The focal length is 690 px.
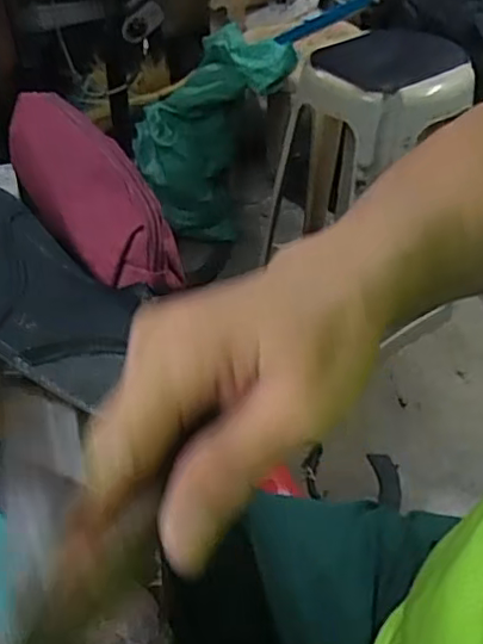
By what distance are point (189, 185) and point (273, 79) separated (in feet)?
1.05

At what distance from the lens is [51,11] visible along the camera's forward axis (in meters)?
2.03

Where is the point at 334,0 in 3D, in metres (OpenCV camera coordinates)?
(0.222, -0.782, 1.733)

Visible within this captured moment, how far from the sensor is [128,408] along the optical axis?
0.650ft

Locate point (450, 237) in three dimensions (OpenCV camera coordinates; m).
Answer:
(0.089, -0.036, 0.307)

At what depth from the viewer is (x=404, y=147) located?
1132 mm

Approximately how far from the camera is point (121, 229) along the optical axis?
1.461 ft

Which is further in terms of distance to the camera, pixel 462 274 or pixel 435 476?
pixel 435 476

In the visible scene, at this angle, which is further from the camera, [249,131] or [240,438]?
[249,131]

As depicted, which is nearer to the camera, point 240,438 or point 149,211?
point 240,438

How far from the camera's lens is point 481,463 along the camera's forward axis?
1.28 meters

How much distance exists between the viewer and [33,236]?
43.7 cm

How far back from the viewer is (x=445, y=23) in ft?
4.83

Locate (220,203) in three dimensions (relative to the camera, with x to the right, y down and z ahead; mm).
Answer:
(-54, -281, 1648)

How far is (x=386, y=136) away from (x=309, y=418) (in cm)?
99.7

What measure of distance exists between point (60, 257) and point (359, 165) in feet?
2.69

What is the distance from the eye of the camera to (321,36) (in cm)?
143.8

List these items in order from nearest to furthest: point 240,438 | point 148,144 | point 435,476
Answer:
1. point 240,438
2. point 435,476
3. point 148,144

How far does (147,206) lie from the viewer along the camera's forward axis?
44.2cm

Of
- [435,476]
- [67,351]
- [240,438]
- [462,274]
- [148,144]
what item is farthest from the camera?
[148,144]

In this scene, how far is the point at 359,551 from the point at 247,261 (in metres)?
1.37

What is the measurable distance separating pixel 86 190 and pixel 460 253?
0.868 feet

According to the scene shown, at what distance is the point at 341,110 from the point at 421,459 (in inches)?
24.51
